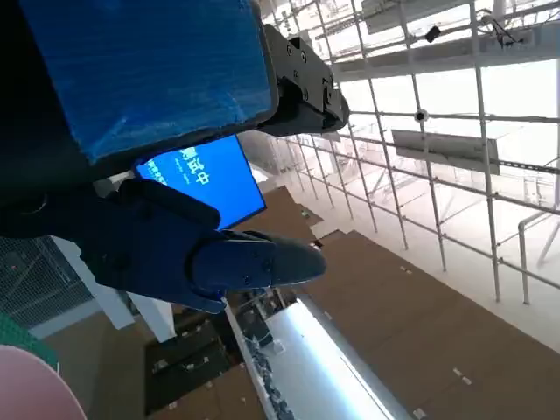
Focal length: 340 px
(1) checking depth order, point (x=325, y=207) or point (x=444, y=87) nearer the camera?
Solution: point (x=444, y=87)
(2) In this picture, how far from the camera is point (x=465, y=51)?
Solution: 2.26 meters
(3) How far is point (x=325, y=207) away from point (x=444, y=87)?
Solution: 2.54 meters
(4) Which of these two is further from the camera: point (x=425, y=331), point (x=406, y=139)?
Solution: point (x=406, y=139)
